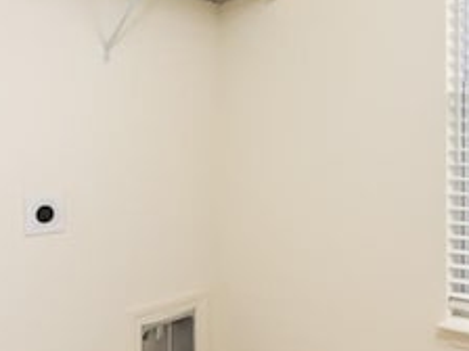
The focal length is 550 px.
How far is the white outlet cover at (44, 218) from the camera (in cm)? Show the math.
Edges: (25, 216), (63, 216)
Actual size ≈ 11.5 cm
Apparent size = 63 − 25 = 38 px
Depth = focal length × actual size / apparent size = 550 × 11.5 / 38 = 166.4 cm
